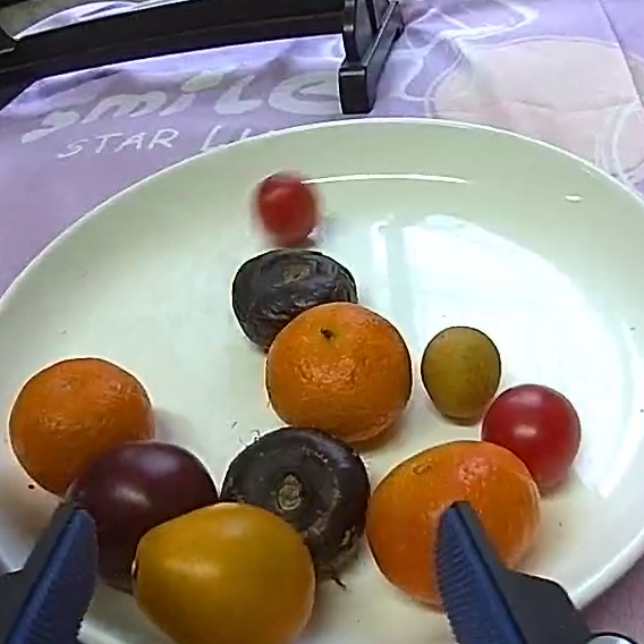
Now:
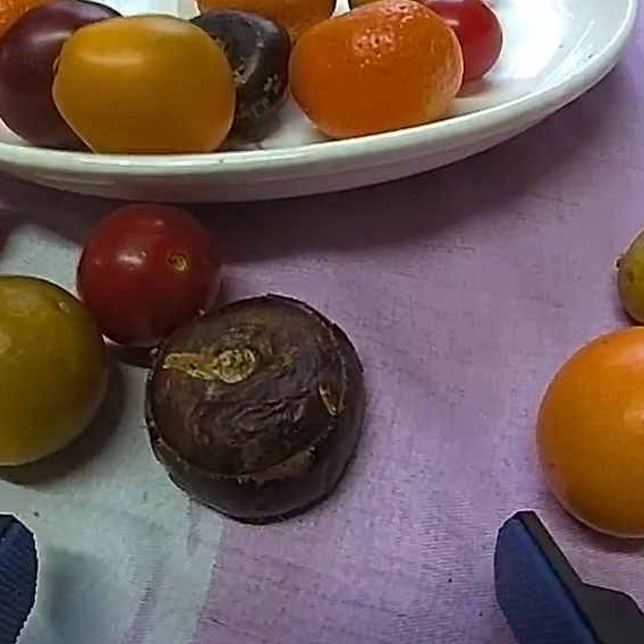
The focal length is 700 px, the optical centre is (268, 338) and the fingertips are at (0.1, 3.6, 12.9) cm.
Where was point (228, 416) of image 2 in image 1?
out of view
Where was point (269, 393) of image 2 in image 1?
out of view
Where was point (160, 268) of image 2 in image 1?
out of view
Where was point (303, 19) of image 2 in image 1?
[377, 427]
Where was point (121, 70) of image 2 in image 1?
[203, 582]
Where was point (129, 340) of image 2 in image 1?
out of view
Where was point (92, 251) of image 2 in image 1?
out of view
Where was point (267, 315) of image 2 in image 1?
out of view
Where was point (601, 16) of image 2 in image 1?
out of view
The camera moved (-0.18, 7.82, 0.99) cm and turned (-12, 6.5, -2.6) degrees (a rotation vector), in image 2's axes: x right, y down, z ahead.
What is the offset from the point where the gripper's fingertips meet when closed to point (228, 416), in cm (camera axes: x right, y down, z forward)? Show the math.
In image 1: out of view, so can't triangulate
Depth ≈ 11.9 cm
Right of the camera = (x − centre x) × depth / focal length = (228 − 268) × 11.9 / 700 = -0.7 cm
Down from the camera = (y − centre y) × depth / focal length = (416 − 338) × 11.9 / 700 = 1.3 cm
From the fingertips = (right, down, depth) − fingertips = (-0.7, 1.3, 11.9) − (0.1, 3.6, 12.9) = (-0.8, -2.3, -1.0) cm
Between the fingers? no
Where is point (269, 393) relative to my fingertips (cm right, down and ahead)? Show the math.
In image 1: out of view, so can't triangulate
Depth ≈ 11.9 cm
Right of the camera = (x − centre x) × depth / focal length = (269 − 268) × 11.9 / 700 = 0.0 cm
Down from the camera = (y − centre y) × depth / focal length = (393 − 338) × 11.9 / 700 = 0.9 cm
From the fingertips = (right, down, depth) − fingertips = (0.0, 0.9, 11.9) − (0.1, 3.6, 12.9) = (-0.1, -2.7, -1.0) cm
Between the fingers? no
